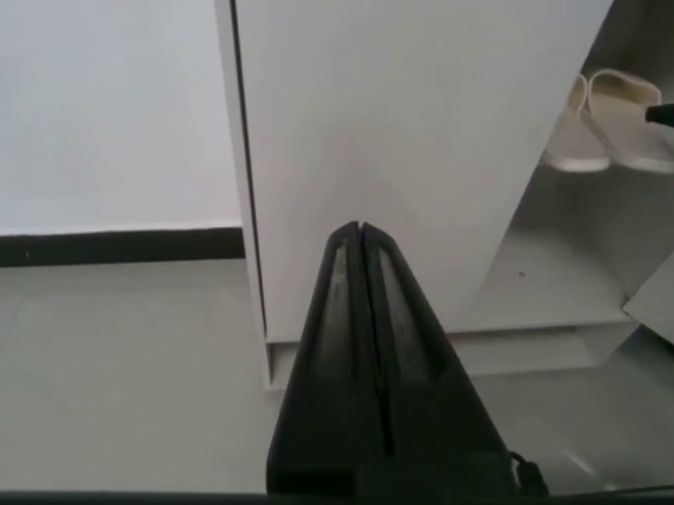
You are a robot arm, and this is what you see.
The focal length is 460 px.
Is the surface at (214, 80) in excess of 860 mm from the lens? No
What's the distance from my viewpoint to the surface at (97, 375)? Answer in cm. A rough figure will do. 56 cm
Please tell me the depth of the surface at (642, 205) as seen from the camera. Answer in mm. 507 mm
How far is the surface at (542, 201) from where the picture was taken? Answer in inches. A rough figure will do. 25 in
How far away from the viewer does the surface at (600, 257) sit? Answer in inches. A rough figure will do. 23 in
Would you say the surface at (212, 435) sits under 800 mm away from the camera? Yes
